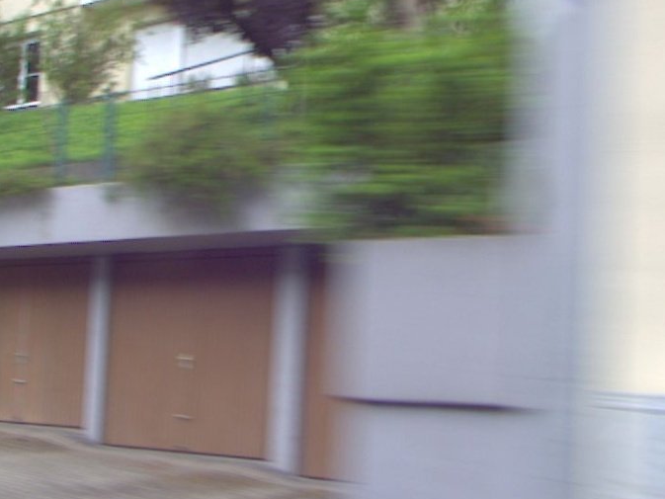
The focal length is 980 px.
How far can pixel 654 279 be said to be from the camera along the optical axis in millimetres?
3864

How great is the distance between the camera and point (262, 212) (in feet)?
35.5

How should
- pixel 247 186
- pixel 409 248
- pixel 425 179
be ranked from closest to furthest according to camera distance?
pixel 409 248, pixel 425 179, pixel 247 186

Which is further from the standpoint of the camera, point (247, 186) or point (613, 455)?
point (247, 186)

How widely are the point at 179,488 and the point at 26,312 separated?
522cm

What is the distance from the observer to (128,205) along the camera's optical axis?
11.5 m

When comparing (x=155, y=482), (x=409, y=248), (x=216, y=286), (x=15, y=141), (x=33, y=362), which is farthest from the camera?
(x=15, y=141)

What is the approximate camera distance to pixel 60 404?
42.6 ft

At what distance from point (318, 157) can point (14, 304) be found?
33.2 feet

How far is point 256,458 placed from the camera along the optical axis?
11269 millimetres

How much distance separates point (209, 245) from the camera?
11727 mm

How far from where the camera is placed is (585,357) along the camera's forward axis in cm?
391

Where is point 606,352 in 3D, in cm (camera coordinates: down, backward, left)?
(40, -388, -107)

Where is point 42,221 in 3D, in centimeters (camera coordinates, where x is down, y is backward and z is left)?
(-34, -1250, 372)

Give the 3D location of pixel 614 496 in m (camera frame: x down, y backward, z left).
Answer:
(0.93, -3.78, -1.10)

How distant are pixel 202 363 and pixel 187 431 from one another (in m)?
0.83

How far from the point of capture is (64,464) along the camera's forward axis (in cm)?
1034

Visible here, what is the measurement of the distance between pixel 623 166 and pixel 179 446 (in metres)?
8.86

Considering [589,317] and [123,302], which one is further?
[123,302]

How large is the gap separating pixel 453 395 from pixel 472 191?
34.4 inches

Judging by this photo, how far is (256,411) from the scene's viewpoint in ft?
37.3

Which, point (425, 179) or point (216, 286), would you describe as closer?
point (425, 179)

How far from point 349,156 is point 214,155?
6375mm
